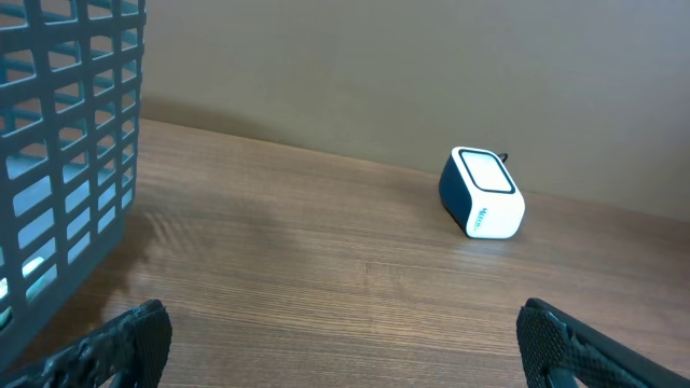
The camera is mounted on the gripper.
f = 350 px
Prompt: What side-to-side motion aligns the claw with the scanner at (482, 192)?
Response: The lateral shift required before the jaws line up with the scanner at (482, 192) is 7.2 inches right.

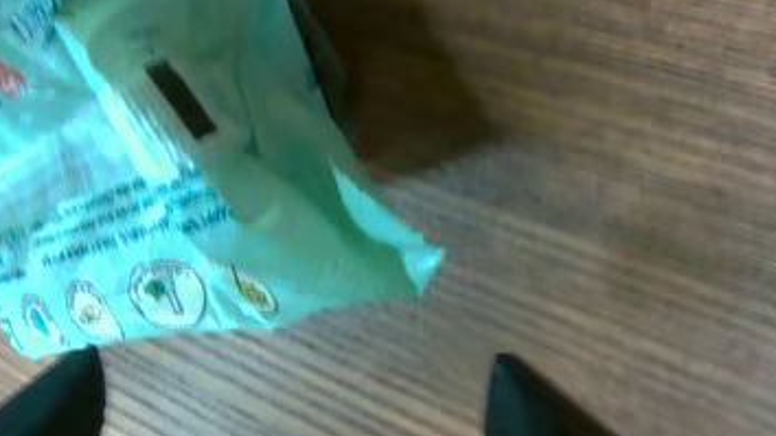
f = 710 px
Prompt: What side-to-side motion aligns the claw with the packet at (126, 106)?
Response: The lateral shift required before the jaws line up with the packet at (126, 106) is 0.8 inches left.

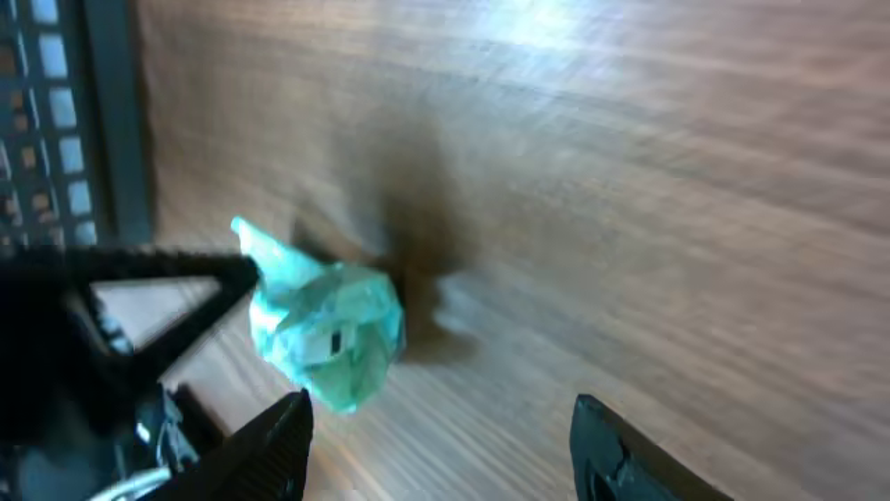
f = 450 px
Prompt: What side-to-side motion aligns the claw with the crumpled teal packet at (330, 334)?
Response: The lateral shift required before the jaws line up with the crumpled teal packet at (330, 334) is 1.9 inches left.

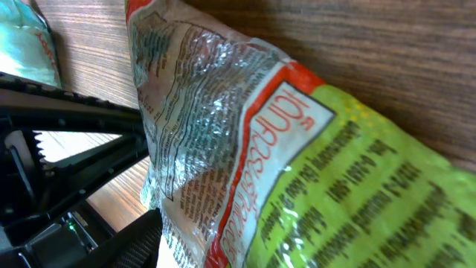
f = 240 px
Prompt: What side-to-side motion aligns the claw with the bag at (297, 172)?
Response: The lateral shift required before the jaws line up with the bag at (297, 172) is 0.6 inches right.

